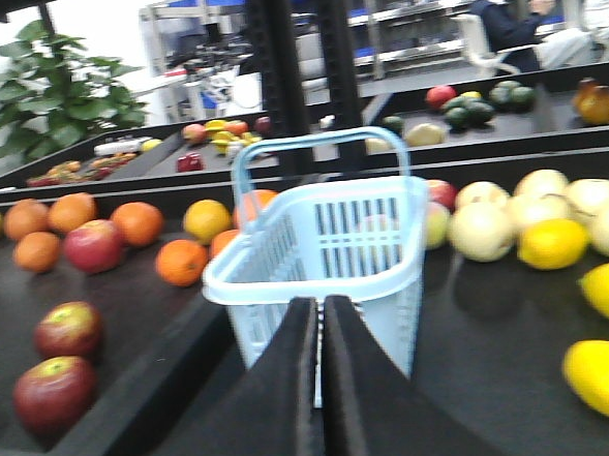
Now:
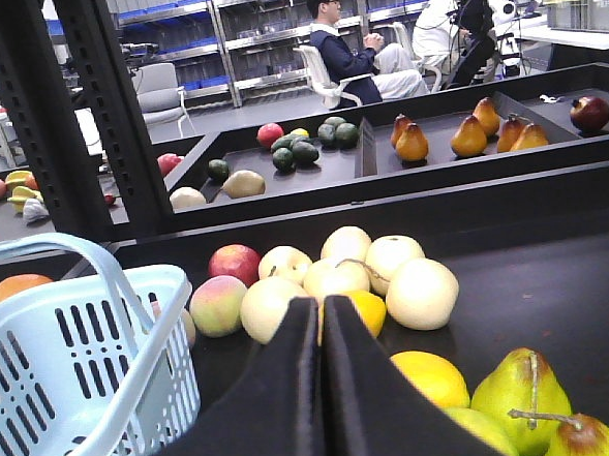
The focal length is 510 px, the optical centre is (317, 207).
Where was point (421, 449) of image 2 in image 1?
on the gripper
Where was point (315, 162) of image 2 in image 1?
[487, 123]
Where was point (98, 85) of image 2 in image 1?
[328, 37]
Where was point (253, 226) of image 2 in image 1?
[446, 168]
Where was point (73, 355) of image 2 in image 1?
[322, 242]
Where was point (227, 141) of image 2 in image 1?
[398, 101]
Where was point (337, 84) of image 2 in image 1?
[495, 54]
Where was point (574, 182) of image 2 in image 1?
out of view
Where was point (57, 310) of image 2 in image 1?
[317, 205]
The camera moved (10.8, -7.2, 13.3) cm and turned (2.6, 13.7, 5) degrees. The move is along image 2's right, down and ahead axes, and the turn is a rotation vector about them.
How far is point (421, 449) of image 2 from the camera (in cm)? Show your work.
In image 1: it moves with the camera, so can't triangulate
Estimated depth: about 6.2 cm
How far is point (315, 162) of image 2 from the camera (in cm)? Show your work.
In image 1: (487, 123)
Lens distortion: small
Without the rotation = (487, 123) rotated by (-2.6, -13.7, -5) degrees = (352, 141)
Parallax in x = 352 - 315 = 37 px
Pixels from centre = 352 - 317 = 35 px
Depth = (focal length * move right - pixels from centre * move ahead) / parallax = (510 * 10.8 - 35 * 13.3) / 37 = (5508 - 465.5) / 37 = 5042.5 / 37 = 136.3 cm
